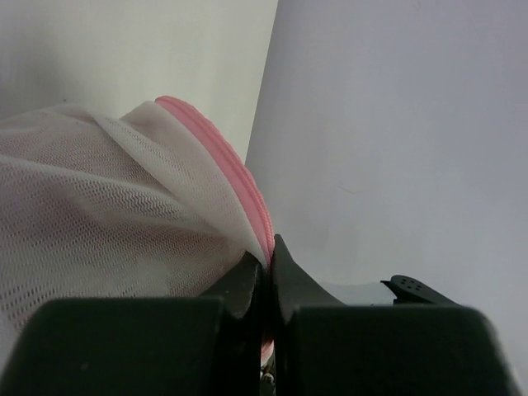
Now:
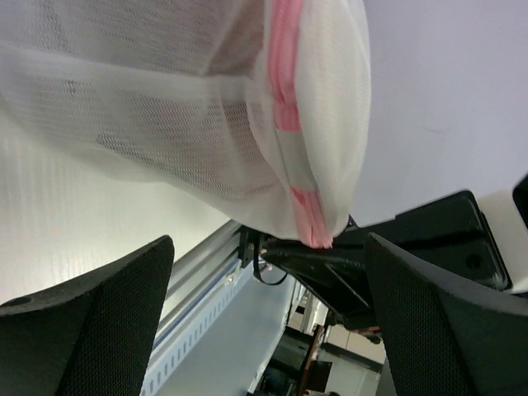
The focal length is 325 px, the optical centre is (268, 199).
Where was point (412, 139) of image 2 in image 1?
[330, 199]
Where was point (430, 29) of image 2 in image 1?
[341, 104]
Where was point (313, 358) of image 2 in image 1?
out of view
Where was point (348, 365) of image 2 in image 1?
out of view
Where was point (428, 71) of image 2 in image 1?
[341, 139]
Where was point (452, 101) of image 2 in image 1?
[363, 166]
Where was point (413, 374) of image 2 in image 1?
on the gripper
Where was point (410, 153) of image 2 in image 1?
[330, 212]
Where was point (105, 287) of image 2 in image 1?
on the gripper
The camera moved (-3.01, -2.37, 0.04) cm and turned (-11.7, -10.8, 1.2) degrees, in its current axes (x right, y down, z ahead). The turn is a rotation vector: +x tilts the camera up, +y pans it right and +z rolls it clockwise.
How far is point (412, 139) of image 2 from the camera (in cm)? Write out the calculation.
Match in image 1: (330, 199)
Lens distortion: small
With the camera's turn undone = (330, 199) rotated by (11.7, 10.8, -1.2) degrees = (398, 127)
Shift in x = 398 - 412 = -14 px
Pixels from centre = 398 - 268 = 130 px
Depth = (focal length × move right - pixels from centre × move ahead) / shift = (325 × (-3.01) - 130 × 0.04) / (-14) = (-978.25 - 5.2) / (-14) = -983.45 / (-14) = 70.2 cm
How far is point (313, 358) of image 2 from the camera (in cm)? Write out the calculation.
Match in image 1: out of view, so can't triangulate
Estimated depth ≈ 350.1 cm
